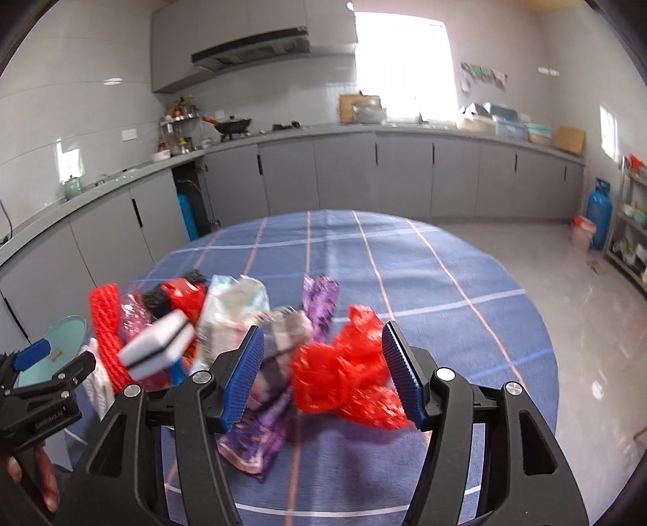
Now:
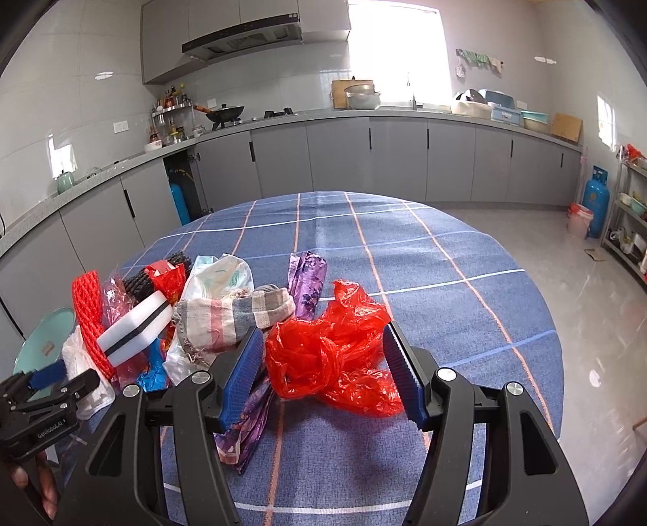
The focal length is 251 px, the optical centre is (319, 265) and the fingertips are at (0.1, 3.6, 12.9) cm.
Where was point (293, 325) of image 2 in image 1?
[315, 348]
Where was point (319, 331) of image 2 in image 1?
[337, 353]
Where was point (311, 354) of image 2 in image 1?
[329, 373]
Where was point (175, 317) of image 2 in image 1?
[200, 337]
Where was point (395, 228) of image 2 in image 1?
[403, 249]
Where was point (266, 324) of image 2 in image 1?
[288, 346]
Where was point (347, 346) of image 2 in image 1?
[361, 366]
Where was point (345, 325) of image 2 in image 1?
[359, 347]
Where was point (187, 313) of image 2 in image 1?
[212, 335]
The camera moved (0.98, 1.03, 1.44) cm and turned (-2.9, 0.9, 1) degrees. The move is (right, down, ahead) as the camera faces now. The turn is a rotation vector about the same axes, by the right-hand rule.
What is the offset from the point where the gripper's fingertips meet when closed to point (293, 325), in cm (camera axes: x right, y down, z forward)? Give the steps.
Match in image 1: (315, 348)
Lens distortion: too large to triangulate
Depth by eye ≈ 13.8 cm
Right of the camera = (x − centre x) × depth ÷ focal length = (293 − 319) × 13.8 ÷ 251 = -1.4 cm
Down from the camera = (y − centre y) × depth ÷ focal length = (325 − 265) × 13.8 ÷ 251 = 3.3 cm
Offset = (right, down, depth) − fingertips = (-1.4, 3.3, 13.8) − (0.1, 3.6, 12.9) = (-1.5, -0.3, 0.9) cm
If I closed now, would that point be between the fingertips? maybe
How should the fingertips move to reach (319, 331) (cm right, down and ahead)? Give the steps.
Match in image 1: (337, 353)
Lens distortion: small
Without the rotation = (337, 353) rotated by (2.9, -0.9, -1) degrees = (334, 339)
Disparity in x = 334 − 319 = 15 px
Pixels from centre = 334 − 319 = 15 px
Depth = (focal length × move right − pixels from centre × move ahead) ÷ disparity = (251 × 0.98 − 15 × 1.44) ÷ 15 = (245.98 − 21.6) ÷ 15 = 224.38 ÷ 15 = 15.0 cm
Right of the camera = (x − centre x) × depth ÷ focal length = (319 − 319) × 15.0 ÷ 251 = 0.0 cm
Down from the camera = (y − centre y) × depth ÷ focal length = (331 − 265) × 15.0 ÷ 251 = 3.9 cm
Offset = (right, down, depth) − fingertips = (0.0, 3.9, 15.0) − (0.1, 3.6, 12.9) = (-0.1, 0.3, 2.1) cm
If I closed now, would that point be between the fingertips? no
